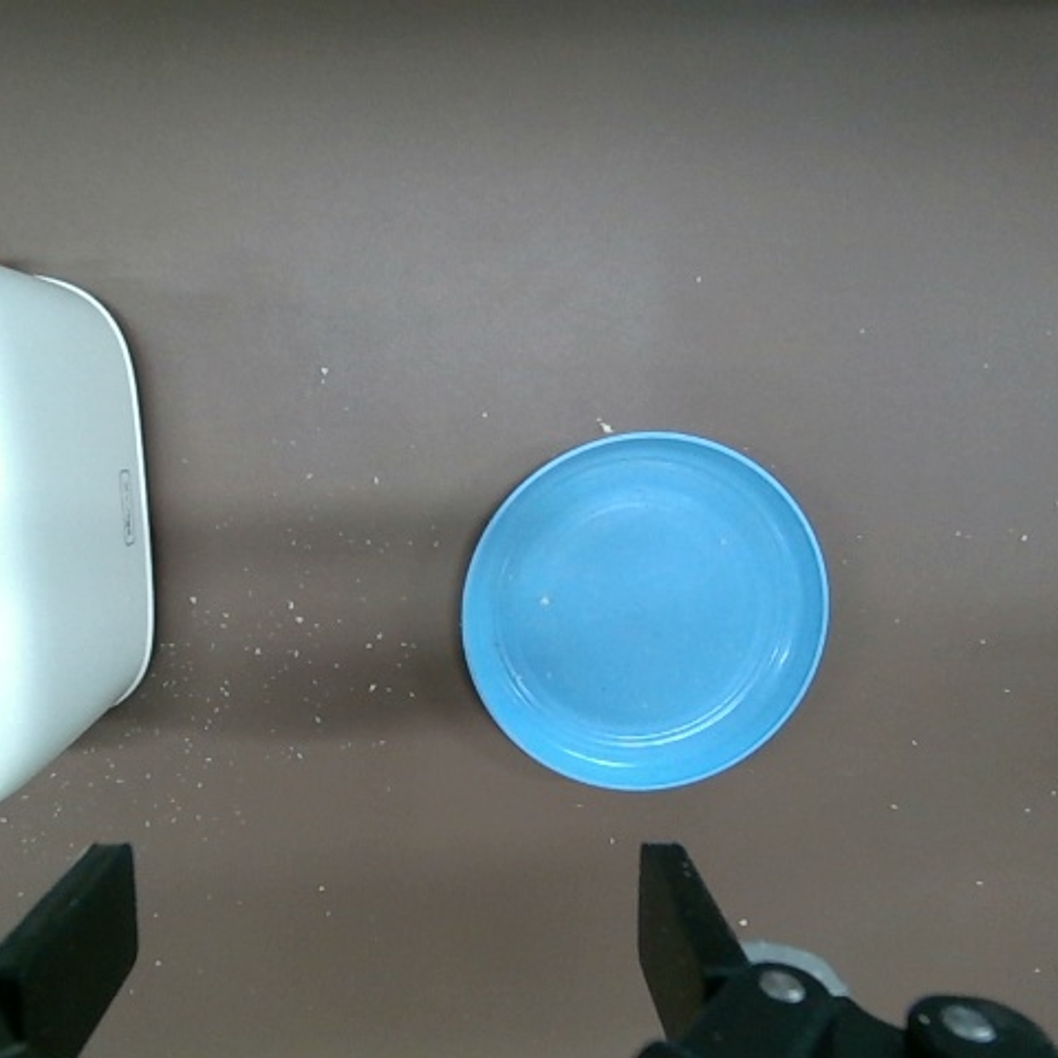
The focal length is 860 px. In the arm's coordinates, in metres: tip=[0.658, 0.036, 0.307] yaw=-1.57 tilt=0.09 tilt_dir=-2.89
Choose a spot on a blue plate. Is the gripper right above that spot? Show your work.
Blue plate: at (644, 607)
Where the gripper would land: (412, 550)
Offset right in the picture: about 0.129 m
Offset up in the picture: about -0.034 m
Picture right, in the arm's axes = (cos(yaw), sin(yaw)) = (cos(-1.57), sin(-1.57)) = (0.001, -1.000)
Picture up, in the arm's axes = (-sin(yaw), cos(yaw)) = (1.000, 0.001)
Move = offset right * picture right + offset up * picture up = 0.129 * (0.001, -1.000) + (-0.034) * (1.000, 0.001) = (-0.034, -0.129) m
New position = tip + move = (0.658, 0.036) + (-0.034, -0.129) = (0.624, -0.093) m
Length of the move = sqrt((-0.034)^2 + (-0.129)^2) = 0.133 m
Lined up (within 0.02 m)? 0.133 >= 0.02, so no
